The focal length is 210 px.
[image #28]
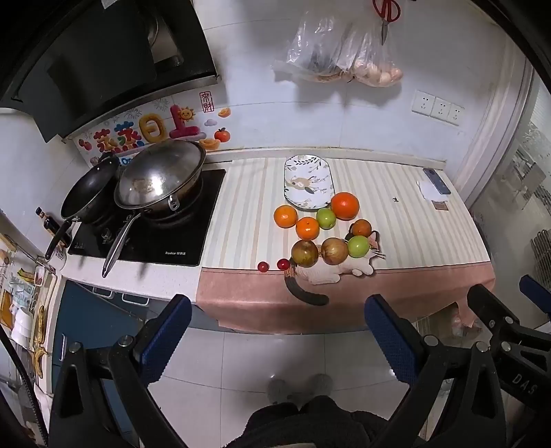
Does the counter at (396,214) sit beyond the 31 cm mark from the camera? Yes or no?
Yes
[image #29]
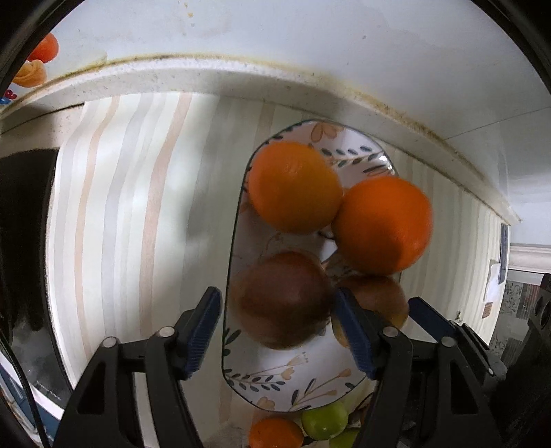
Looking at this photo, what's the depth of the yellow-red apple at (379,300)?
12.9 cm
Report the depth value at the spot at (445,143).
17.7 cm
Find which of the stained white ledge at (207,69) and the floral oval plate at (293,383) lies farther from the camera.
The floral oval plate
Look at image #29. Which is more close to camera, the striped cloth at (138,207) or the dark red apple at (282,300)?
The dark red apple
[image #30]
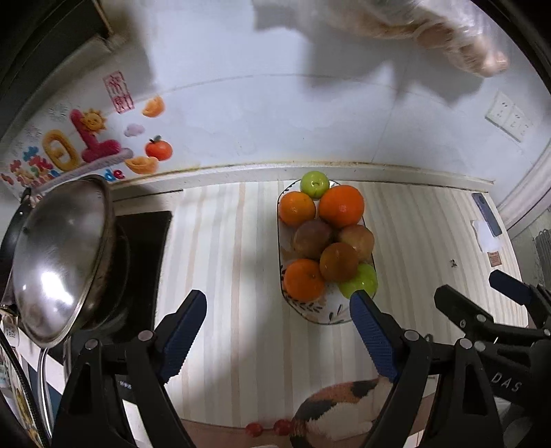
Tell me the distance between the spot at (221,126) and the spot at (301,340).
37.8 cm
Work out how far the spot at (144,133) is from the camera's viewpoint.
30.7 cm
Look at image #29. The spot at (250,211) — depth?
15.1 cm
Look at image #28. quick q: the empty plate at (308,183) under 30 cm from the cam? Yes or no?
No
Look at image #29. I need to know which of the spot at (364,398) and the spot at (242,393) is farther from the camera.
The spot at (364,398)
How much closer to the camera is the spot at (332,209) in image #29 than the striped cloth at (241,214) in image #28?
50.0 cm
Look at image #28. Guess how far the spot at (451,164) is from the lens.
70.8 cm
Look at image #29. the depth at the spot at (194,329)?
7.7 cm
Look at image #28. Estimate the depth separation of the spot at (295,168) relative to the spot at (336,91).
17.3 cm
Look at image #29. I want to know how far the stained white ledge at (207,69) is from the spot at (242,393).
27.7 cm
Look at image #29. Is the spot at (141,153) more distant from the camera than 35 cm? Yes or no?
No
